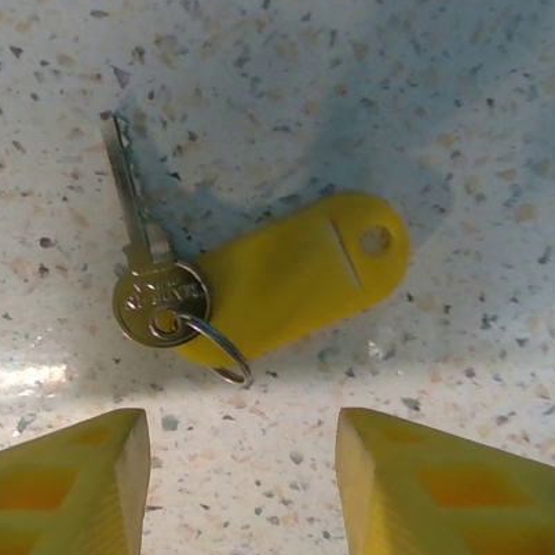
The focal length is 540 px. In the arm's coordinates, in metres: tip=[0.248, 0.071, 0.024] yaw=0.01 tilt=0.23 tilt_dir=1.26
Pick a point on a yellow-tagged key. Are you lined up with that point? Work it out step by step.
Yellow-tagged key: at (260, 278)
Spot straight below the gripper: (236, 387)
Error right in the image ≈ 0.004 m
Error up in the image ≈ 0.024 m
Image right, in the arm's axes = (cos(yaw), sin(yaw)) = (cos(0.01), sin(0.01)) = (1.000, 0.010)
Image up, in the arm's axes = (-sin(yaw), cos(yaw)) = (-0.010, 1.000)
Move = error right · image right + error up · image up = 0.004 · (1.000, 0.010) + 0.024 · (-0.010, 1.000) = (0.004, 0.024) m
Target = tip + move = (0.248, 0.071) + (0.004, 0.024) = (0.252, 0.095) m
Length of the move = √(0.004² + 0.024²) = 0.024 m
Lined up (within 0.02 m)? 0.024 ≥ 0.02, so no
